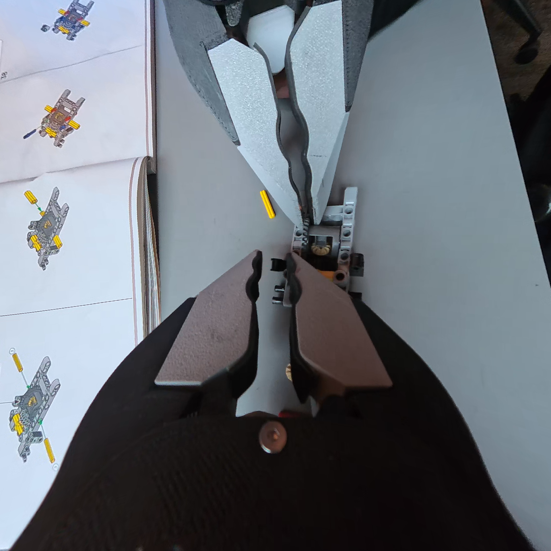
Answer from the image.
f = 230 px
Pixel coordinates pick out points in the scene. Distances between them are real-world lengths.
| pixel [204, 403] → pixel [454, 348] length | 15.4 cm |
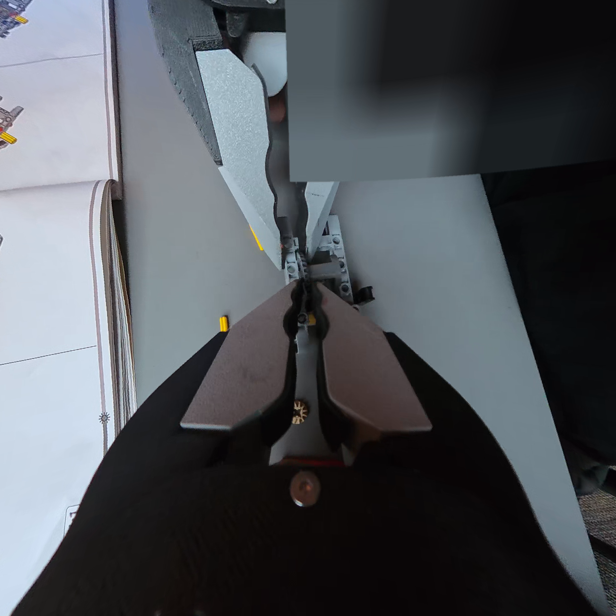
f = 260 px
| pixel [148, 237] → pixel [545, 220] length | 25.9 cm |
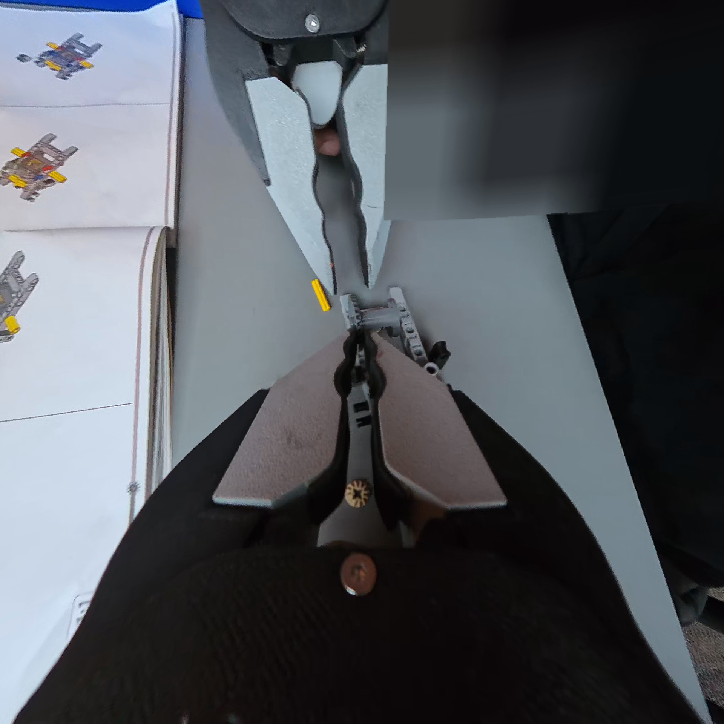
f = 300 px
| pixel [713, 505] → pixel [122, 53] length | 52.8 cm |
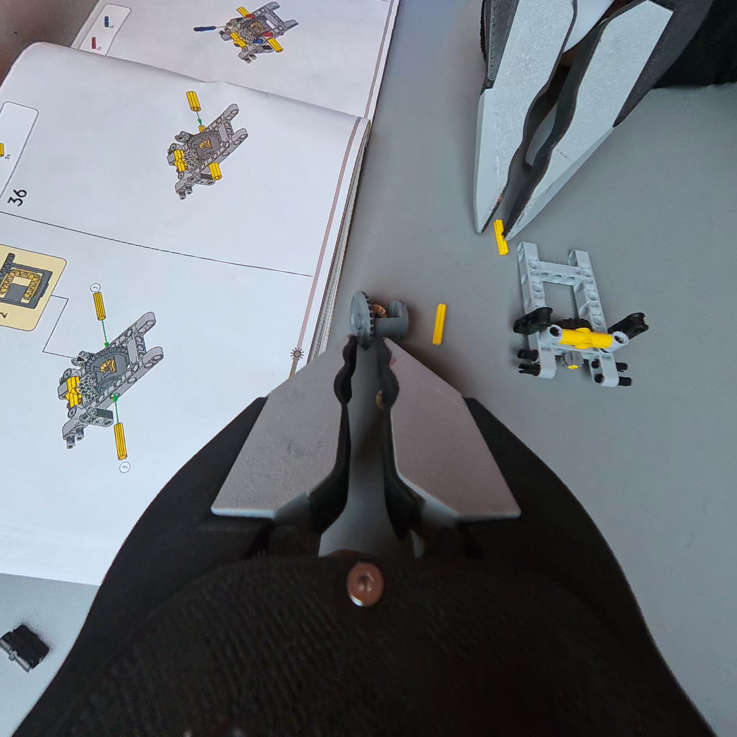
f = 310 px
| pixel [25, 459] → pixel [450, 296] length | 21.4 cm |
